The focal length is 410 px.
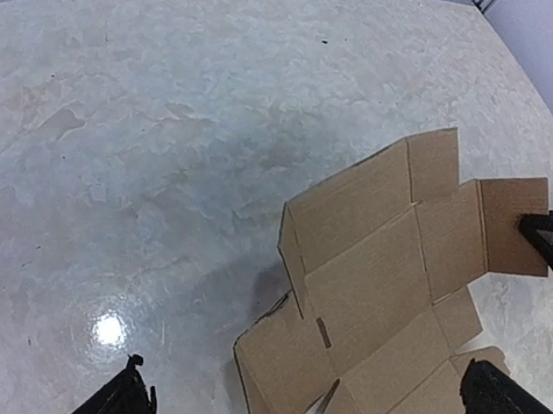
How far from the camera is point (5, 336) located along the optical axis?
25.0 centimetres

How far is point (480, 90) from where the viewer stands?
1.870 feet

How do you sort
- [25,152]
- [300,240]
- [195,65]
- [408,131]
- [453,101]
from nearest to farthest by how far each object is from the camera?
[300,240], [25,152], [195,65], [408,131], [453,101]

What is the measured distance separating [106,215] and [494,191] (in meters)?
0.319

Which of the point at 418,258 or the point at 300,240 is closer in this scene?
the point at 300,240

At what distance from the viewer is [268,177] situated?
0.379 meters

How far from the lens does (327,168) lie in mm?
405

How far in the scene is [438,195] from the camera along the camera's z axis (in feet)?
0.984

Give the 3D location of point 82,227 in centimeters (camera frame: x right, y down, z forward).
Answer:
(-15.5, 1.7, 30.4)

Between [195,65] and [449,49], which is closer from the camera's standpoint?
[195,65]

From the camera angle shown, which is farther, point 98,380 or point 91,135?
point 91,135

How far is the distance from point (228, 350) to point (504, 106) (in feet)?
1.825

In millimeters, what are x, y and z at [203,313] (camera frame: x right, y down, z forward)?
(-57, 82, 309)

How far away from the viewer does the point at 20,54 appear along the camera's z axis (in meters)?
0.344

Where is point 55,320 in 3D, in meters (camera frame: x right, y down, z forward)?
(-0.165, 0.085, 0.269)

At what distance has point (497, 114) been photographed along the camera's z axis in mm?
559

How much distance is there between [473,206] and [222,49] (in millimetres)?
305

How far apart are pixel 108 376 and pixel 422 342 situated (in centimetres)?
26.3

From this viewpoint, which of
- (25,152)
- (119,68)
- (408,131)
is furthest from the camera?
(408,131)

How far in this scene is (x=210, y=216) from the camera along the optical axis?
1.131 ft

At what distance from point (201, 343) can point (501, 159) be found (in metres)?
0.458

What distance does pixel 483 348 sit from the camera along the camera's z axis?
372mm

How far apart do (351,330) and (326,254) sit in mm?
75
